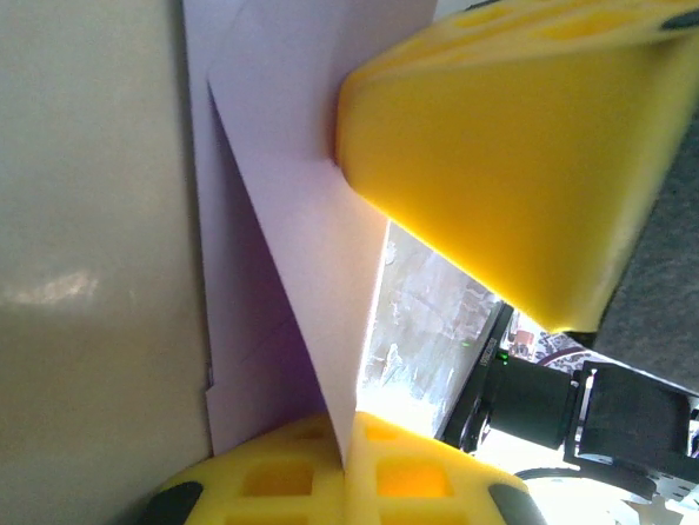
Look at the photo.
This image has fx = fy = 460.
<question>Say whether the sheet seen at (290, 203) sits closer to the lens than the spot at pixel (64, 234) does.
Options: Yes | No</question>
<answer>No</answer>
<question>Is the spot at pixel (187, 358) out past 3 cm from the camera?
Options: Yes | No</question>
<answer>Yes</answer>
